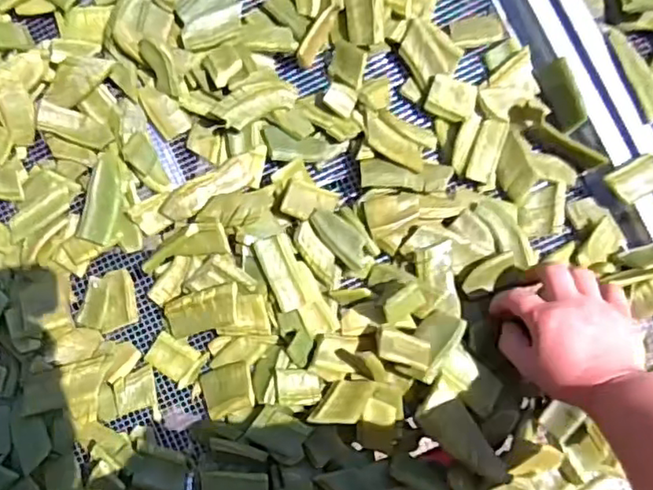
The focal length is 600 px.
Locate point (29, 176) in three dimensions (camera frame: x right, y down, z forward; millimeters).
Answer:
(-280, -63, 542)

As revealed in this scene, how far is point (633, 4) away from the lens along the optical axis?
61.7cm

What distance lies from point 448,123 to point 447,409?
0.26 meters

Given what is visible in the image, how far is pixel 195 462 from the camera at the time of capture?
514 mm

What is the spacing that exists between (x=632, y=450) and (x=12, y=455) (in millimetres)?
479

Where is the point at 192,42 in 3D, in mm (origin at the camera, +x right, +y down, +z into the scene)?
(-128, -179, 574)

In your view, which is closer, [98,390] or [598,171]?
[98,390]

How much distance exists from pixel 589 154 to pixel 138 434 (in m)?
0.47

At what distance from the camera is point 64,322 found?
0.52 meters

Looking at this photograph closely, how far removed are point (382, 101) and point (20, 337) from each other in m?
0.39

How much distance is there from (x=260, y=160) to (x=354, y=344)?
19.2 centimetres

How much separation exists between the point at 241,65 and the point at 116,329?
0.26 meters

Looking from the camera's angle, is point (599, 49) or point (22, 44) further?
point (599, 49)

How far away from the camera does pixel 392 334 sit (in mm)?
523

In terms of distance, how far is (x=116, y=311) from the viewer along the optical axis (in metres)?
0.53

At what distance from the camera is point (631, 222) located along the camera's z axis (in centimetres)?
60.3

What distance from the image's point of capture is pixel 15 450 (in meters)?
0.48

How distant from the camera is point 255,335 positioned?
53.6cm

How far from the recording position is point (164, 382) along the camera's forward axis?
0.53 metres

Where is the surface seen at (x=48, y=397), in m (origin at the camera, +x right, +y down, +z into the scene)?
(-0.248, 0.135, 0.488)

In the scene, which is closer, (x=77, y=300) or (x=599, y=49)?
(x=77, y=300)
